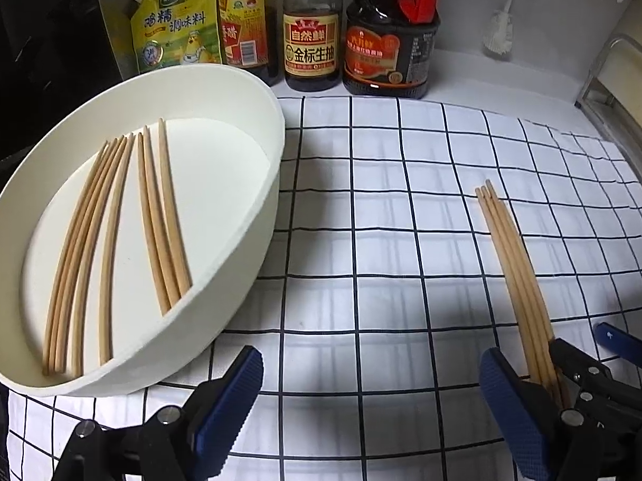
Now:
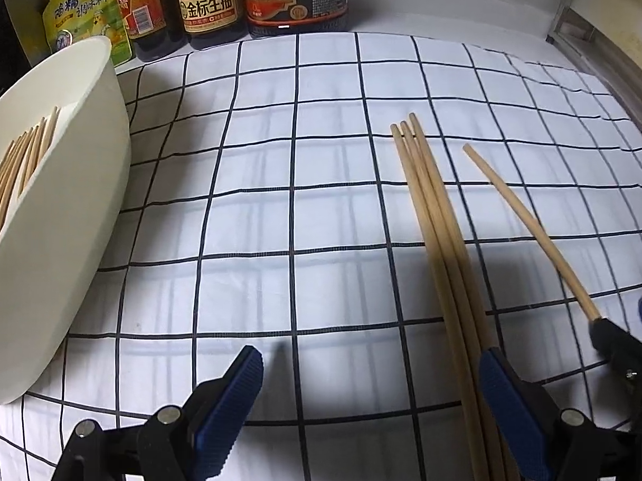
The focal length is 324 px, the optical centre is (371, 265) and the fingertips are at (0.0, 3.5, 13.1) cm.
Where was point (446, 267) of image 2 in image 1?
[517, 291]
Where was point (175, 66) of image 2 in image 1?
[291, 108]
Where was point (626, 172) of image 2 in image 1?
[632, 226]
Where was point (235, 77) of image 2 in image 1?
[349, 129]
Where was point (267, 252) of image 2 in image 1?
[405, 275]
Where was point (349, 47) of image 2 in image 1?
[438, 117]
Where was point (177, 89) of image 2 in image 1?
[294, 129]
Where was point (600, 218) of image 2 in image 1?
[611, 261]
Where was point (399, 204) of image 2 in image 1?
[486, 248]
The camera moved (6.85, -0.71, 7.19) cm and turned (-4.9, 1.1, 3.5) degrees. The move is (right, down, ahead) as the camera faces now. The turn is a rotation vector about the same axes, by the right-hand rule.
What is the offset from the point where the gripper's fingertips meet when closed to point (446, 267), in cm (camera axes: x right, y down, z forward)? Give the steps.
Same point in image 1: (517, 291)
Lens distortion: too large to triangulate
Estimated depth: about 15.2 cm
Right of the camera = (x - centre x) * depth / focal length = (446 - 371) * 15.2 / 324 = 3.5 cm
Down from the camera = (y - centre y) * depth / focal length = (267 - 265) * 15.2 / 324 = 0.1 cm
Offset = (right, down, depth) - fingertips = (3.5, 0.1, 15.2) - (0.0, 3.5, 13.1) = (3.5, -3.4, 2.1) cm
Would closing now pinch that exact spot? no
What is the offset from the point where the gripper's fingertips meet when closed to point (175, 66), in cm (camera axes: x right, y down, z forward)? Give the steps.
Same point in image 1: (291, 108)
Lens distortion: too large to triangulate
Estimated depth: about 19.0 cm
Right of the camera: about -15.9 cm
Down from the camera: about -16.1 cm
Offset = (right, down, depth) - fingertips = (-15.9, -16.1, 19.0) - (0.0, 3.5, 13.1) = (-15.9, -19.6, 5.9) cm
Would closing now pinch that exact spot? no
